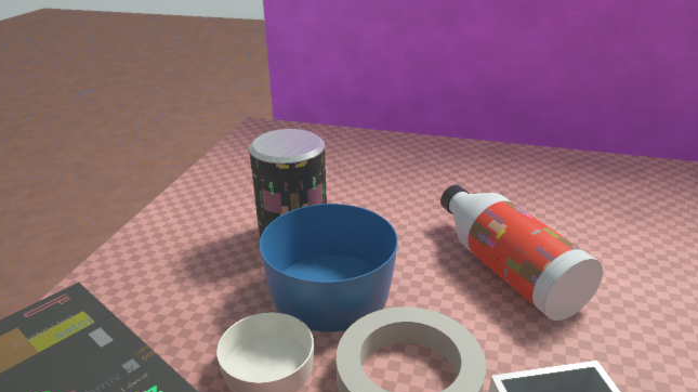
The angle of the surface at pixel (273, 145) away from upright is 90 deg.
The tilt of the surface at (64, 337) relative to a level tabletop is 0 deg.
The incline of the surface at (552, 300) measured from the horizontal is 89 deg.
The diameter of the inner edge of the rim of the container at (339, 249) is 11.9 cm.
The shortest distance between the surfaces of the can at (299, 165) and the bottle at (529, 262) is 12.3 cm.
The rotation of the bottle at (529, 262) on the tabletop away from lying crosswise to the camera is 64 deg.
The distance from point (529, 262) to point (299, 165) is 22.3 cm.
